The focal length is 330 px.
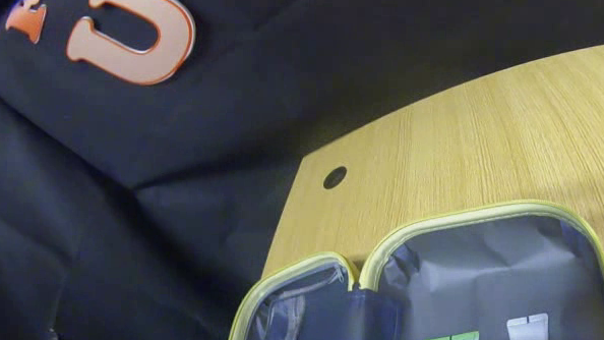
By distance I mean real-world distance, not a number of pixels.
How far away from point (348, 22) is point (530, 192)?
0.375 meters

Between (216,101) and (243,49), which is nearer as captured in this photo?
(243,49)

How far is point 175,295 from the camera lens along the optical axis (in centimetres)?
77.8

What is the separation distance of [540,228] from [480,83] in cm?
40.3

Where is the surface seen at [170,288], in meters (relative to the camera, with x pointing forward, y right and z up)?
(0.771, -0.366, -0.320)

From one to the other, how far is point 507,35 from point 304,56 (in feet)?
1.058

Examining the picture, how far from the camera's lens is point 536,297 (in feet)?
0.695

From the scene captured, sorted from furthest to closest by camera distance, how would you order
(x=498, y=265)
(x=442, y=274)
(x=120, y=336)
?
1. (x=120, y=336)
2. (x=442, y=274)
3. (x=498, y=265)

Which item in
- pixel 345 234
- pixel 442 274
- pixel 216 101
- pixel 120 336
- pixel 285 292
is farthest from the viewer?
pixel 120 336

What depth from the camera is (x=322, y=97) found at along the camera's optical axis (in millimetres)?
593

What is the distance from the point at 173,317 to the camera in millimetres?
769

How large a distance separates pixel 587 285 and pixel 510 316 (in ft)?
0.268

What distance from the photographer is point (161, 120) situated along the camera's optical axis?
661mm

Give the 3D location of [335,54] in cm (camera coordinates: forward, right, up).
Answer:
(51.0, 4.1, 21.8)

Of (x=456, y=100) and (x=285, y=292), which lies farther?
(x=456, y=100)

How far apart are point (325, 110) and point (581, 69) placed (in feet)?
1.523

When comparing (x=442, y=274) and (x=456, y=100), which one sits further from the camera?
(x=456, y=100)

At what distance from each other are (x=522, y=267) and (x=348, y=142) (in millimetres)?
490

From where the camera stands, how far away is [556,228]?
0.207 metres

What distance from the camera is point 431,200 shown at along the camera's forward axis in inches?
16.54

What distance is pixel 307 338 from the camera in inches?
13.59

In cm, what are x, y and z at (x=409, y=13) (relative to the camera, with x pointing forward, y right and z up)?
(42.4, 13.4, 27.7)

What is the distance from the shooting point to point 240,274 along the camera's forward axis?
84.6 cm
